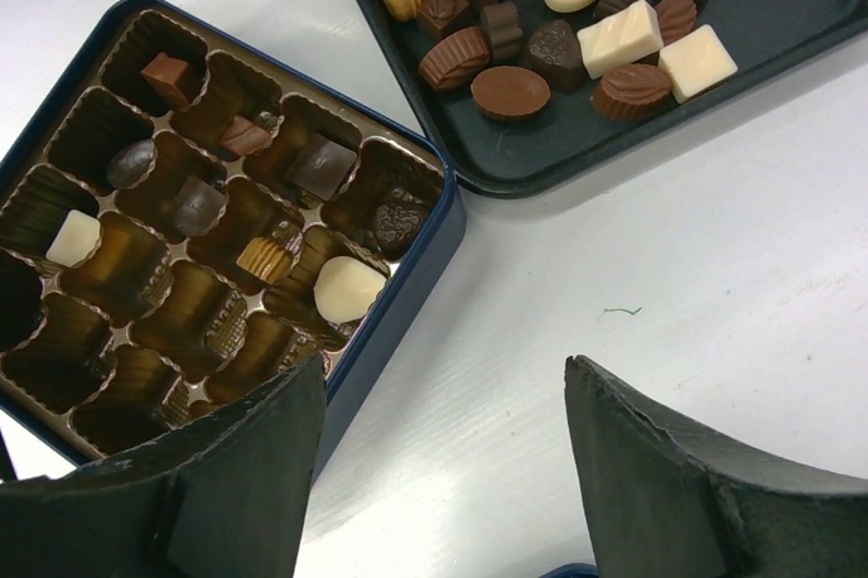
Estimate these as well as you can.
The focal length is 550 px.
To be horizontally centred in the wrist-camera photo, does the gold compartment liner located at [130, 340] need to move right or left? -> Right
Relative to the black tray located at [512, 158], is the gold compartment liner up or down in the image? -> Down
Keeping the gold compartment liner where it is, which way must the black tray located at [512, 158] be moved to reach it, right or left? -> Left
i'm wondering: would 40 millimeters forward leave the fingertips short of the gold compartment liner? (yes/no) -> Yes
